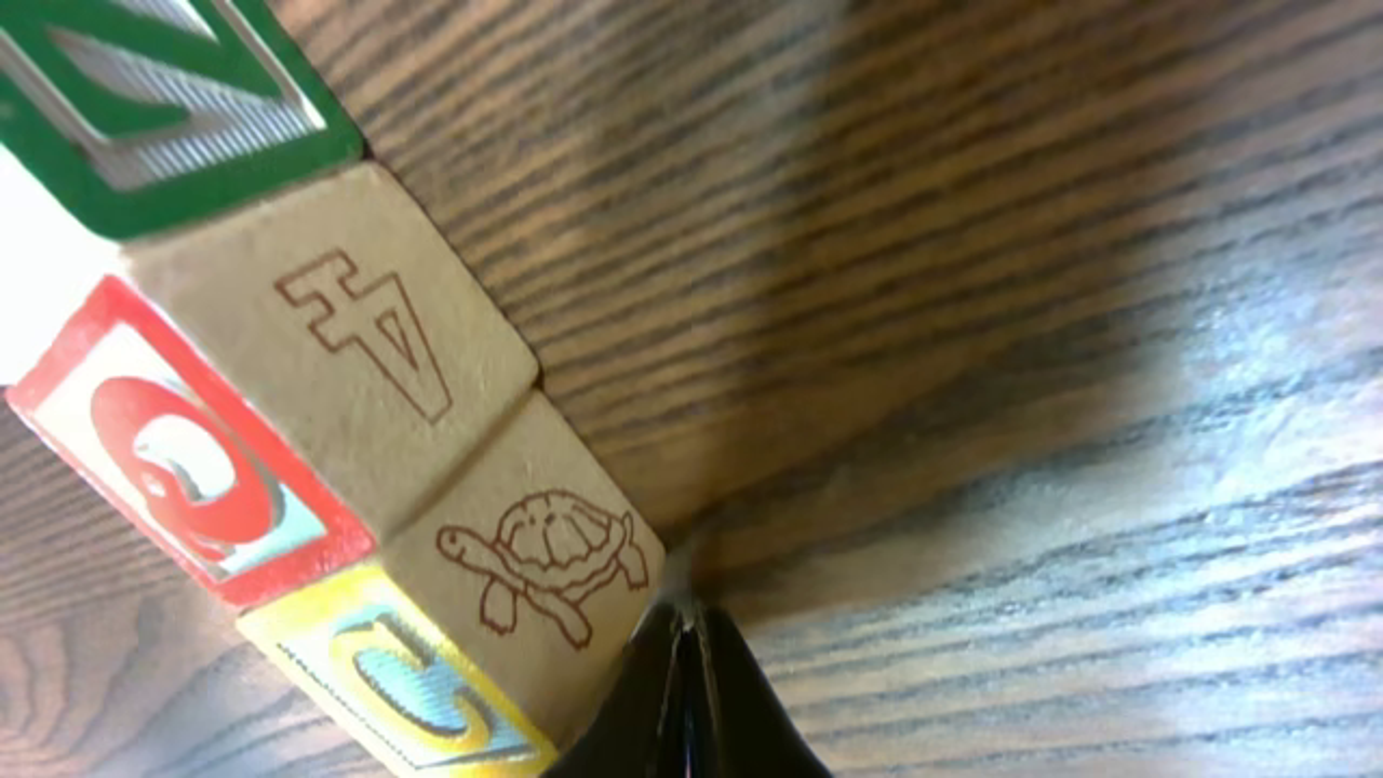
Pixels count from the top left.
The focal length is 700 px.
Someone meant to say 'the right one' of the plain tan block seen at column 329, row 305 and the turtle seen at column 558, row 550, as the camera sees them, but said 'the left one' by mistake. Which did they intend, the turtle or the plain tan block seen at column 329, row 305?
The turtle.
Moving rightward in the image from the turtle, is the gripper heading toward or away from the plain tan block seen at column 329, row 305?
Away from.
